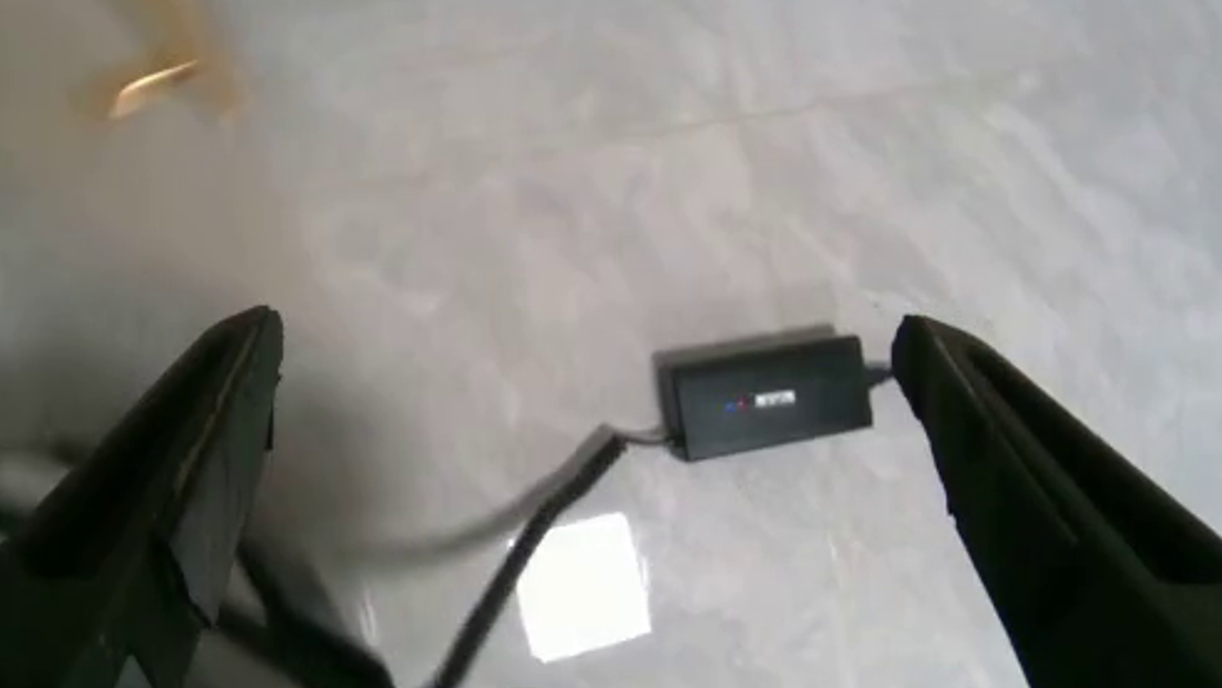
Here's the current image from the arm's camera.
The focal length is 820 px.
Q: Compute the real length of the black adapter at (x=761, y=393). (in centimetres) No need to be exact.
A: I'd say 21 cm.
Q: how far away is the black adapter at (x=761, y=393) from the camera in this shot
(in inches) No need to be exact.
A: I'd say 30 in.
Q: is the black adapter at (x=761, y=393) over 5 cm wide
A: Yes.
